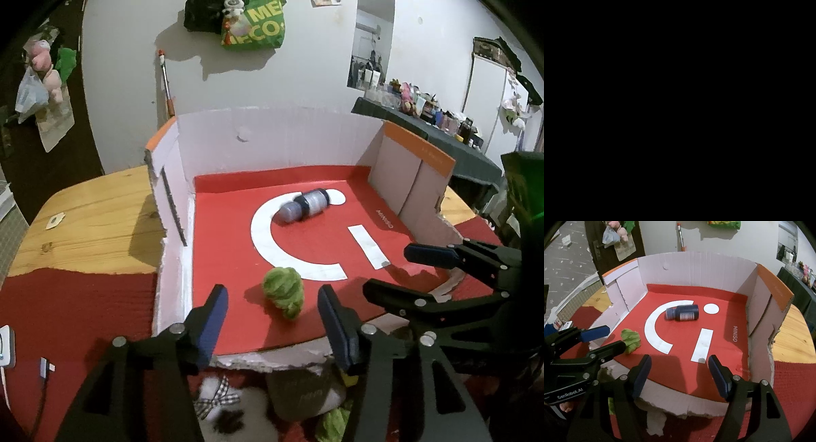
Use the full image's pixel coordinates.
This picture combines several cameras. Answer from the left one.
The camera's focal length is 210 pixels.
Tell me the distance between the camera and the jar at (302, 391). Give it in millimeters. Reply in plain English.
It's 96 mm away.

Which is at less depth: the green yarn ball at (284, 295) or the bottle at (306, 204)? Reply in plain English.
The green yarn ball, it seems.

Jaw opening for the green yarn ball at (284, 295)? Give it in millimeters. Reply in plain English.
My estimate is 34 mm.

